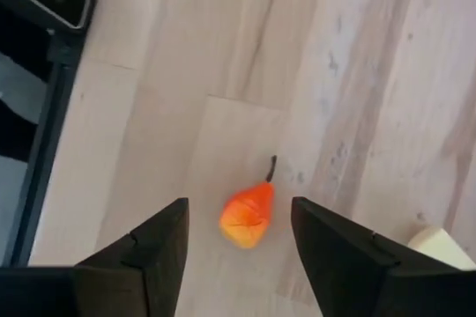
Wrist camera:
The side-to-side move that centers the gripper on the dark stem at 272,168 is 0.9 inches to the right.
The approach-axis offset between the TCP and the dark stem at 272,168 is 2.2 inches.
